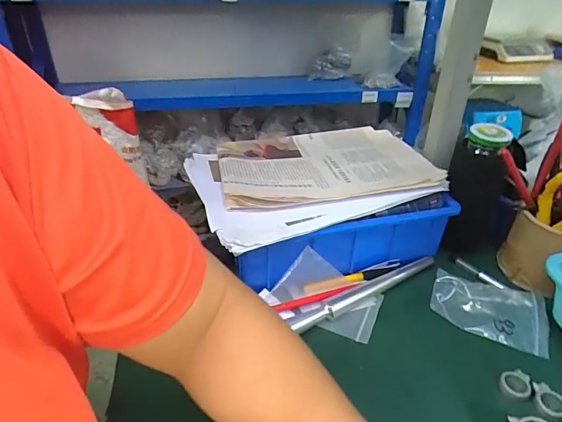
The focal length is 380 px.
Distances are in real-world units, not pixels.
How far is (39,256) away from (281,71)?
2.81 metres

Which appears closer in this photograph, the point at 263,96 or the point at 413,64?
the point at 413,64

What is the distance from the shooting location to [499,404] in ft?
1.15

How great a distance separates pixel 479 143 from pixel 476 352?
24.8 centimetres

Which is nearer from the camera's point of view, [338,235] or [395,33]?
[338,235]

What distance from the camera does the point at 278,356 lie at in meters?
0.27

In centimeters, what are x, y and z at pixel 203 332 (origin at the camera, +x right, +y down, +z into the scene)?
(-5.1, 8.0, 25.2)

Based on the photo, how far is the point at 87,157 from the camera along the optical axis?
0.19 m

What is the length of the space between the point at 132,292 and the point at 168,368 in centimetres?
9.5

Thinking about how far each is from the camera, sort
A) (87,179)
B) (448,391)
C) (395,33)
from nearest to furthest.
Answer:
1. (87,179)
2. (448,391)
3. (395,33)

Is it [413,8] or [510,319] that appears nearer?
[510,319]

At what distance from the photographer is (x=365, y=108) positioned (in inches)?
82.69

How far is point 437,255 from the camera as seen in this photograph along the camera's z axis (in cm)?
53.2

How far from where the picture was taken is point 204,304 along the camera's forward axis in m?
0.25

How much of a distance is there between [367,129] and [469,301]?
0.33 metres

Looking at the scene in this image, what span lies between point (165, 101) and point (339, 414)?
7.488ft

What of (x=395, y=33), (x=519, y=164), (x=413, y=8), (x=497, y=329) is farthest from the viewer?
(x=395, y=33)

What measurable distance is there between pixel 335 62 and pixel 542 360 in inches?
87.53

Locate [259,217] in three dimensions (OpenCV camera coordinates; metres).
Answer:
(-0.026, 0.008, 0.455)

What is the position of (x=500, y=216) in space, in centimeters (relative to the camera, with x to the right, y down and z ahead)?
(29.7, 0.8, 51.6)

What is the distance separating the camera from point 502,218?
1.692 ft

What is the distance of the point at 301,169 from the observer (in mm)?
544

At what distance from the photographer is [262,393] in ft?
0.82
